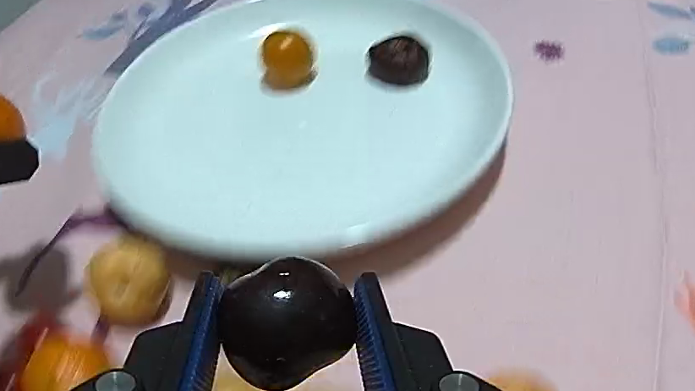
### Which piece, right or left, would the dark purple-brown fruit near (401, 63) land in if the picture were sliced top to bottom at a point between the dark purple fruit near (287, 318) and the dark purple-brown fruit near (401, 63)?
Right

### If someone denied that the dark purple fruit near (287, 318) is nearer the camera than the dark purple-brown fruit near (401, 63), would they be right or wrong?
Wrong

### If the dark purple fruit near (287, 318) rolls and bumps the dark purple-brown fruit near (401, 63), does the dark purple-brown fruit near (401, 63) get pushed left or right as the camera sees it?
Right

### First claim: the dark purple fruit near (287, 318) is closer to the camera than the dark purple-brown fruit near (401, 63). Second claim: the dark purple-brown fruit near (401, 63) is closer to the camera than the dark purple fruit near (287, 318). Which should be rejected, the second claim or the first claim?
The second claim

